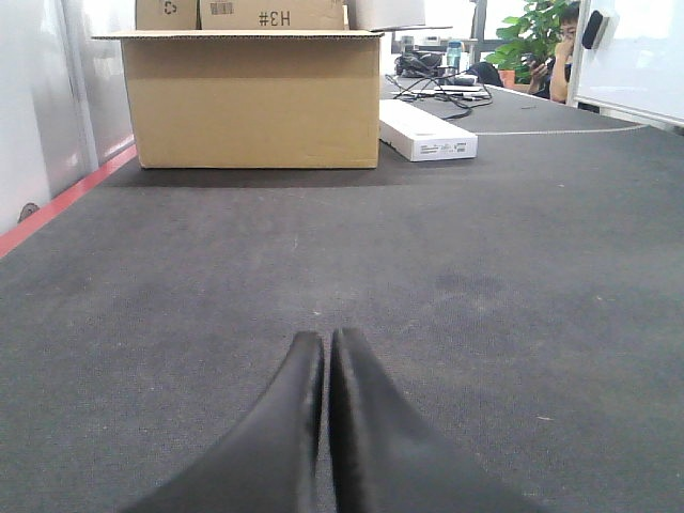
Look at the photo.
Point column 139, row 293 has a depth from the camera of 53.7 cm.
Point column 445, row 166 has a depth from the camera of 101.5 cm.
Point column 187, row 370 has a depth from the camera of 41.7 cm.
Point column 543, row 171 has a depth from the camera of 97.6 cm.
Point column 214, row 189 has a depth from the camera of 88.5 cm.
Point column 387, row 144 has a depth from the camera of 119.0 cm.
